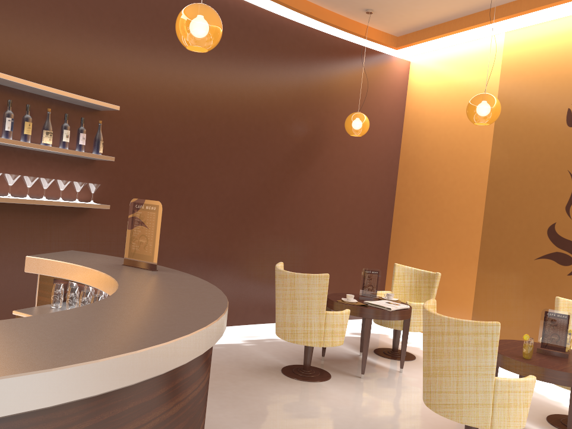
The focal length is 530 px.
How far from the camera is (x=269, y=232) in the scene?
21.0ft

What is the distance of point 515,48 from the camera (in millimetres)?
6125

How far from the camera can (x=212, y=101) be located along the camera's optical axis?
5.71m

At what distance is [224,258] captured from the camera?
6.00 meters

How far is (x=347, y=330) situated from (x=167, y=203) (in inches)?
123

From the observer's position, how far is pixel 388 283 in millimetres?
7537

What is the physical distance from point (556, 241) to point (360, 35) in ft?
11.3

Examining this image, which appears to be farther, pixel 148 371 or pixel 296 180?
pixel 296 180

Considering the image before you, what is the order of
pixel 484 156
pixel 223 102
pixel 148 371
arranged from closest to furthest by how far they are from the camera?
1. pixel 148 371
2. pixel 223 102
3. pixel 484 156

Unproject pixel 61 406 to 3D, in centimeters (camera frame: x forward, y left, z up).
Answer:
(138, 59, -51)

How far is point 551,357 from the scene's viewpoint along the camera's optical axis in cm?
382

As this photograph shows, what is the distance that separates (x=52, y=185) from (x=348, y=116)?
345cm

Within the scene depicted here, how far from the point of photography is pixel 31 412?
132 cm

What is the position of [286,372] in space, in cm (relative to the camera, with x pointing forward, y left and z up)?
(495, 0, -149)

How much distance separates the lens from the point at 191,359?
5.91 feet

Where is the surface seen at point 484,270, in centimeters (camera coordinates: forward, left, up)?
(621, -234, -65)

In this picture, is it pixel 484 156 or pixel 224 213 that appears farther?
pixel 484 156

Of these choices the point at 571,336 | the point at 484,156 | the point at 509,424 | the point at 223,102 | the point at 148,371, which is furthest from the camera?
the point at 484,156

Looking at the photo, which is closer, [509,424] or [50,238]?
[509,424]

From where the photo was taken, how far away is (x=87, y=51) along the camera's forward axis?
4.55 meters

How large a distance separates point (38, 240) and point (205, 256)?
75.0 inches

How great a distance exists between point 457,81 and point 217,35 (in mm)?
4407

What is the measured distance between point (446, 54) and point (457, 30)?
2.27ft
